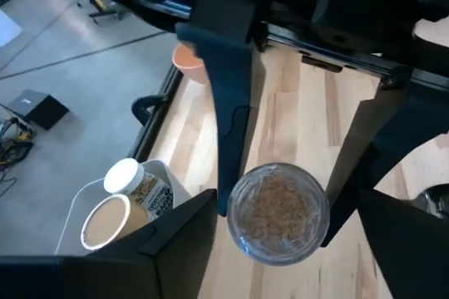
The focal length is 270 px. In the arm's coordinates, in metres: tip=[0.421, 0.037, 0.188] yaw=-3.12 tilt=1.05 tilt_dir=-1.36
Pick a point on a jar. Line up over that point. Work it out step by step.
Jar: pixel (278, 208)
Going straight down, the gripper lands at: (290, 198)
Offset right in the image ≈ -0.002 m
Offset up in the image ≈ -0.008 m
Image right, in the arm's axes = (cos(yaw), sin(yaw)) = (cos(-3.12), sin(-3.12)) = (-1.000, -0.022)
Image up, in the arm's axes = (-sin(yaw), cos(yaw)) = (0.022, -1.000)
Move = offset right × image right + offset up × image up = -0.002 × (-1.000, -0.022) + (-0.008) × (0.022, -1.000) = (0.002, 0.008) m
Target = tip + move = (0.421, 0.037) + (0.002, 0.008) = (0.423, 0.045) m
Distance to move = √(0.002² + 0.008²) = 0.008 m
Lined up already (within 0.02 m)? 0.008 < 0.02, so yes
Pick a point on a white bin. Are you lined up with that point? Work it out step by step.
White bin: pixel (92, 193)
Going straight down, the gripper lands at: (290, 198)
Offset right in the image ≈ -0.303 m
Offset up in the image ≈ 0.129 m
Image right, in the arm's axes = (cos(yaw), sin(yaw)) = (cos(-3.12), sin(-3.12)) = (-1.000, -0.022)
Image up, in the arm's axes = (-sin(yaw), cos(yaw)) = (0.022, -1.000)
Move = offset right × image right + offset up × image up = -0.303 × (-1.000, -0.022) + 0.129 × (0.022, -1.000) = (0.306, -0.122) m
Target = tip + move = (0.421, 0.037) + (0.306, -0.122) = (0.727, -0.085) m
Distance to move = √(0.306² + (-0.122)²) = 0.329 m
Lined up (within 0.02 m)? 0.329 ≥ 0.02, so no
